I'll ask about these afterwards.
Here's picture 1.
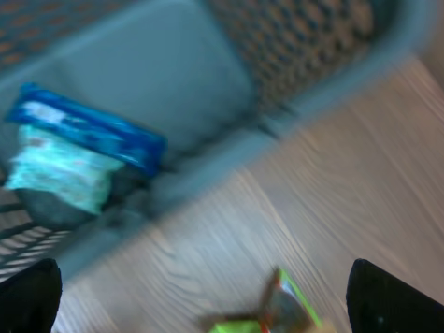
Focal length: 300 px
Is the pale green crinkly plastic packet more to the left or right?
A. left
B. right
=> A
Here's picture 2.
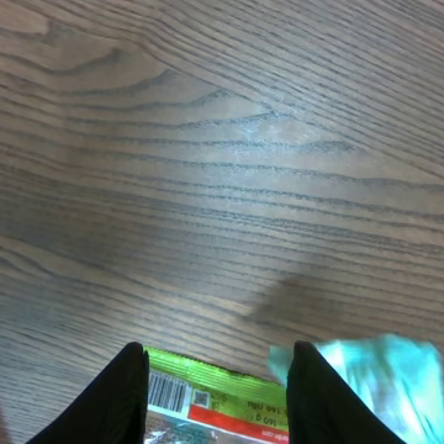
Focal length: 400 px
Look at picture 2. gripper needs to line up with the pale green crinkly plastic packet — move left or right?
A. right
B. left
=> A
